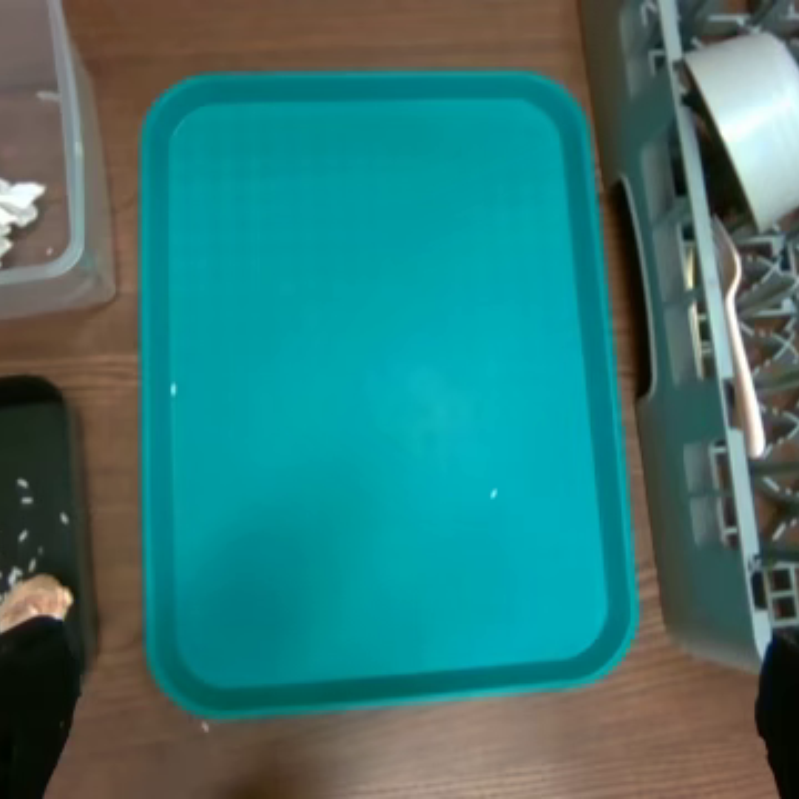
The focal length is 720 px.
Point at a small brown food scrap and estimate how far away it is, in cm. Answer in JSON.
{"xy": [41, 598], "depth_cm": 41.9}
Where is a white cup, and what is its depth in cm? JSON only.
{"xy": [744, 74], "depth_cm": 39.0}
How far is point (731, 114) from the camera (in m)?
0.388
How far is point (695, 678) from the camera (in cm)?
46.7
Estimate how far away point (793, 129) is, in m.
0.385
